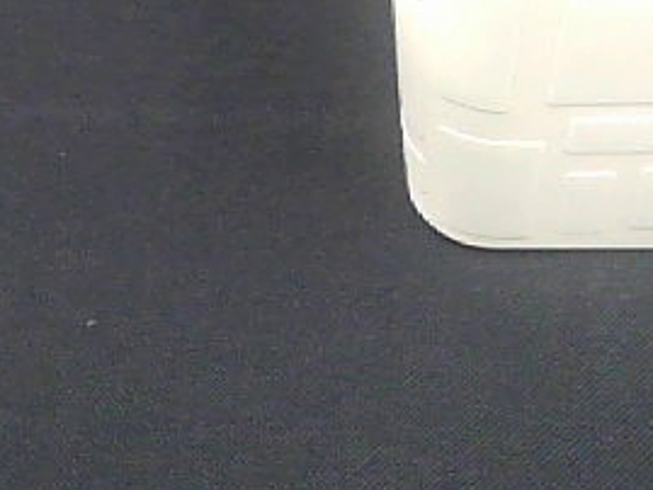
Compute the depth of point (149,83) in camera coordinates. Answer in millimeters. 492 mm.
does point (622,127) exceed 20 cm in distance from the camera Yes.
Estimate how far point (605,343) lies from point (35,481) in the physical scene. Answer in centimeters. 19.4 cm.
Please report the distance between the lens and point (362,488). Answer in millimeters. 384 mm.
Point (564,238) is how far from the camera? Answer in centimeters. 42.8 cm.
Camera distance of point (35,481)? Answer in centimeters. 38.9 cm.
